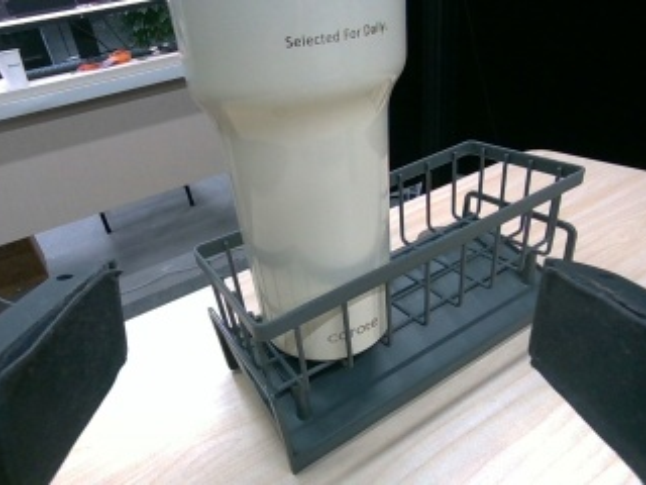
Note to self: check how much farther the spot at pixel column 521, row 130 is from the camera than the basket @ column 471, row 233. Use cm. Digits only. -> 108.8
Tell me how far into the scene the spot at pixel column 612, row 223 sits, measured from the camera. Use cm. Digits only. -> 42.1
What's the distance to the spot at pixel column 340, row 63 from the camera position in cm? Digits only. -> 15.6
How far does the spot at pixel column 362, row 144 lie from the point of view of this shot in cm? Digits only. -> 18.6
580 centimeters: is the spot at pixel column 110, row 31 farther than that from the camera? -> No.
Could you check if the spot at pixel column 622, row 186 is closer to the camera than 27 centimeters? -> No.
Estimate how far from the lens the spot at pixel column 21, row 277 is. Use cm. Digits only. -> 164.0
